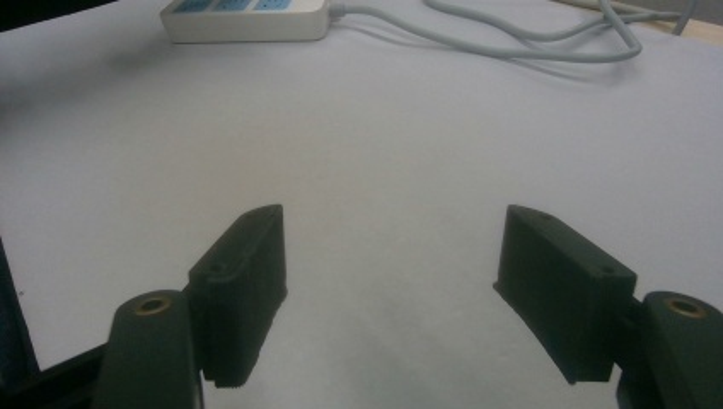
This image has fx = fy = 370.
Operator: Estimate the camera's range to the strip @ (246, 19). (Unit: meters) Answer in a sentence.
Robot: The distance between the lens and the strip @ (246, 19) is 0.352 m.
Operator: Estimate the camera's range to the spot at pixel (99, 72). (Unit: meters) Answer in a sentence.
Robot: The distance between the lens and the spot at pixel (99, 72) is 0.342 m.
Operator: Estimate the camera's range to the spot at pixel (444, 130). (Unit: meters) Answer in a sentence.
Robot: The distance between the lens and the spot at pixel (444, 130) is 0.261 m.
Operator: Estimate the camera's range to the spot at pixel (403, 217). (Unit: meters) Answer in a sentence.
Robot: The distance between the lens and the spot at pixel (403, 217) is 0.214 m.
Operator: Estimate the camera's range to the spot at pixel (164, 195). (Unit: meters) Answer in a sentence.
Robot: The distance between the lens and the spot at pixel (164, 195) is 0.236 m.
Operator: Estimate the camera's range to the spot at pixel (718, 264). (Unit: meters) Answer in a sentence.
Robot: The distance between the lens and the spot at pixel (718, 264) is 0.184 m.
